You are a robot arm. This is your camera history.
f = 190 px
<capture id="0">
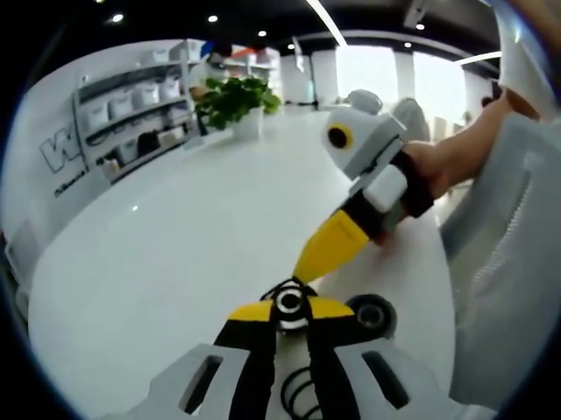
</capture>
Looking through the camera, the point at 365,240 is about 4.3 inches away.
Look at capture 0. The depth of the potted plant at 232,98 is 23.3 inches.
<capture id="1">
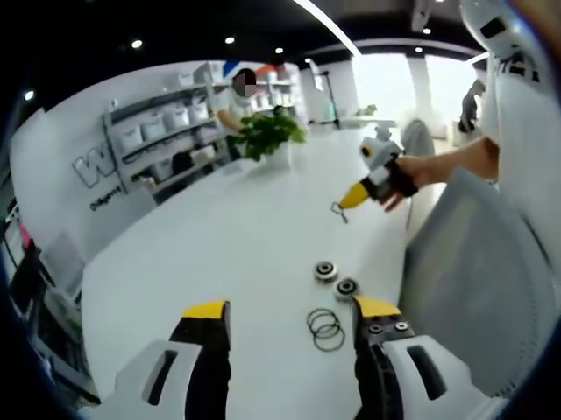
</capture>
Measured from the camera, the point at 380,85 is 139.7 inches away.
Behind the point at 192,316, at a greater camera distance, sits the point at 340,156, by 32.9 inches.
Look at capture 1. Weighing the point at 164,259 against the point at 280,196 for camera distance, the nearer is the point at 164,259.
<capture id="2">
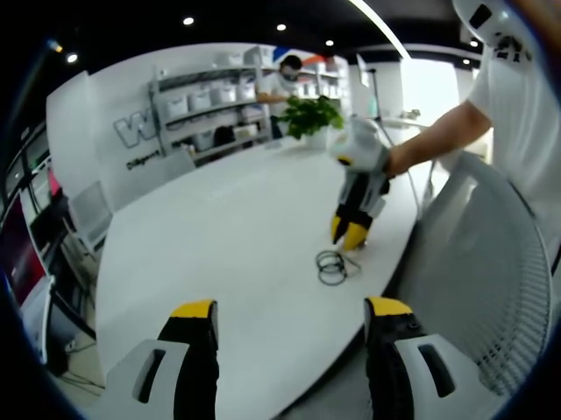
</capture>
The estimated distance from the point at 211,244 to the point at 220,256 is 2.0 inches.
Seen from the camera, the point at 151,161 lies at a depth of 78.2 inches.
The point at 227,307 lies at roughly 9.6 inches from the camera.
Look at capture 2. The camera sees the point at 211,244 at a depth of 15.1 inches.
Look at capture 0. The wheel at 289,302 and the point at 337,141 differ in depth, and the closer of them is the wheel at 289,302.
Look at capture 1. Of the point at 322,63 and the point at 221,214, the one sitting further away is the point at 322,63.
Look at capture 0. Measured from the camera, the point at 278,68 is 138.4 inches away.
